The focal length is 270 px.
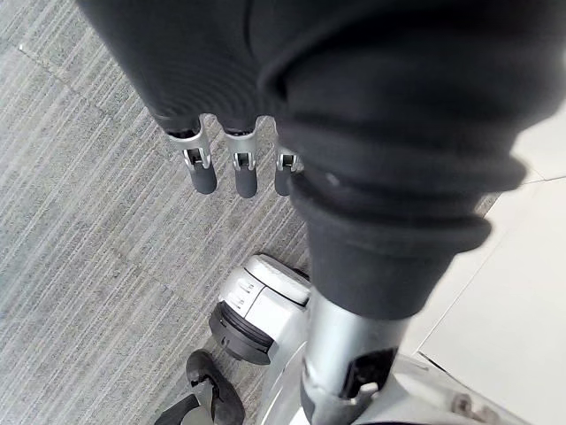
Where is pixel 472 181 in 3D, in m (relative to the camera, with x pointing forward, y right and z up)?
(0.067, 0.045, 0.010)

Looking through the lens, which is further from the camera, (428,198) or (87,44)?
(87,44)

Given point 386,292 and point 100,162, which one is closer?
point 386,292

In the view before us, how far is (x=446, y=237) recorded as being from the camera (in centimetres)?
7.0

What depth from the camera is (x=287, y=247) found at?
0.613 m

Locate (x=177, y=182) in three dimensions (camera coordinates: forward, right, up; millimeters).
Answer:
(594, -254, 84)

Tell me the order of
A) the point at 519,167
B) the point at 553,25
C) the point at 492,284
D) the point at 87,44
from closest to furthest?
the point at 553,25, the point at 519,167, the point at 492,284, the point at 87,44

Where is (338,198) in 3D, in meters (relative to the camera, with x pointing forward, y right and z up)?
(0.071, 0.012, 0.006)

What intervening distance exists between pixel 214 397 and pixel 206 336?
0.124 meters

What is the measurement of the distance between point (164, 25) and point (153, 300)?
663 millimetres

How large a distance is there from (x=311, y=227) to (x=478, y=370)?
0.466 metres

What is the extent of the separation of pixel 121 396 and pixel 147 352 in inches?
4.83

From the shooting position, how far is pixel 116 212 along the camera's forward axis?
0.592 metres

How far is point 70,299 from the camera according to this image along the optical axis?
612 millimetres

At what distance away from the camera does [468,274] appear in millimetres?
538

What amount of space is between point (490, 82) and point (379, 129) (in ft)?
0.072

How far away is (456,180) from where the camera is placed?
6.5 centimetres

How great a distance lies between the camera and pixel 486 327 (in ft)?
1.401

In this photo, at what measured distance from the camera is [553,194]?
0.477 m

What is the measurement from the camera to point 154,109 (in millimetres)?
96

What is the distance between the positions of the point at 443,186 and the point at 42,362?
0.896 meters

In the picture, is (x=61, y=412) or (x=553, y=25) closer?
(x=553, y=25)

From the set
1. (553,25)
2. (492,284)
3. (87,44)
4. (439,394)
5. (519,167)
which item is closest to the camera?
(553,25)
